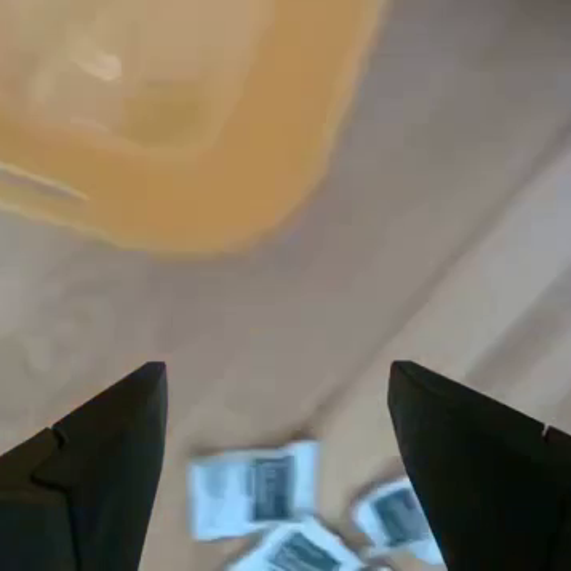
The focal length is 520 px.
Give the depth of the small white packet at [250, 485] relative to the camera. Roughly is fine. approximately 229 mm
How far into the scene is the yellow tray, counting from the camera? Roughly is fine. approximately 179 mm
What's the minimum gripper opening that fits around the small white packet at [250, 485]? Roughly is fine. approximately 57 mm
